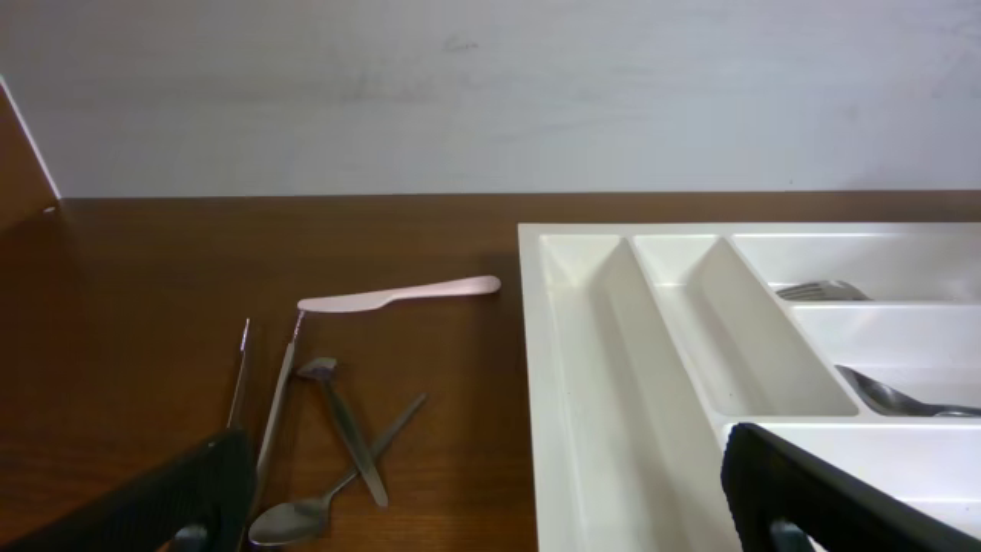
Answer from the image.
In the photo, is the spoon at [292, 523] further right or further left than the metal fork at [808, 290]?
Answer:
left
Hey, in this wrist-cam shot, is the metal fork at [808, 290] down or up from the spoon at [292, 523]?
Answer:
up
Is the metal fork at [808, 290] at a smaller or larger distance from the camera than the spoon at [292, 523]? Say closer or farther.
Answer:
farther
